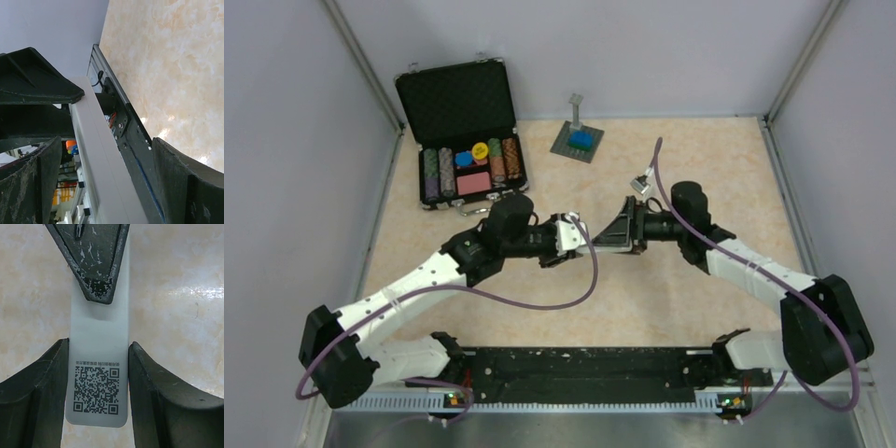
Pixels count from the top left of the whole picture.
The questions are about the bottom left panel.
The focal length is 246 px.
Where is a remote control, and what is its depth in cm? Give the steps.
Position in the image: (99, 330)
Edge pixels: (70, 334), (128, 334)
Apparent span = 128 - 70 = 58 px
Real span ≈ 3.3 cm
Depth = focal length · real span / apparent span = 246 · 3.3 / 58 = 14.0 cm
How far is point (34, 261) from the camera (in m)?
0.41
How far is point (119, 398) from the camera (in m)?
0.14
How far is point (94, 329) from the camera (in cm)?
13.9
